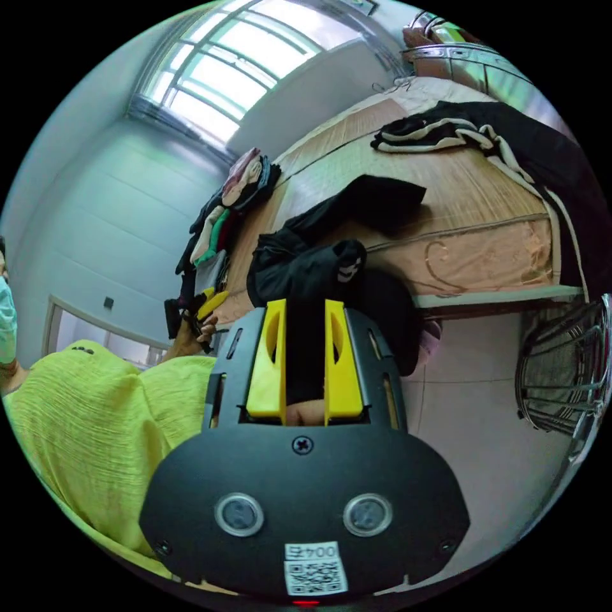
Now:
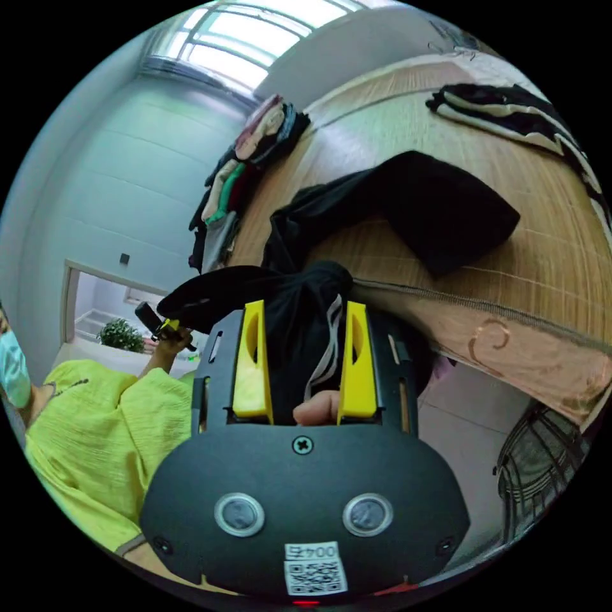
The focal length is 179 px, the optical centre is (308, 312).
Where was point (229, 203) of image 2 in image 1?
[218, 243]
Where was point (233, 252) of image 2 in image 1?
[227, 282]
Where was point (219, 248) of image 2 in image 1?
[214, 280]
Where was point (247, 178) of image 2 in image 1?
[232, 222]
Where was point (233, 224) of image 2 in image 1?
[225, 260]
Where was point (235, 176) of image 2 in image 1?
[222, 220]
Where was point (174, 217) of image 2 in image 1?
[156, 264]
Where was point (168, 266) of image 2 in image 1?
[150, 313]
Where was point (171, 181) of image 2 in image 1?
[154, 230]
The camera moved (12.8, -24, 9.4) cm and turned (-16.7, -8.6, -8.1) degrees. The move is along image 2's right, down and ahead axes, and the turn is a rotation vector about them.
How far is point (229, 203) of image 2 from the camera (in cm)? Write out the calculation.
Same point in image 1: (218, 243)
Lens distortion: too large to triangulate
Depth by eye ~ 112.4 cm
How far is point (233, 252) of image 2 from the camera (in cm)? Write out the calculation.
Same point in image 1: (227, 282)
Lens distortion: too large to triangulate
Depth by eye ~ 103.0 cm
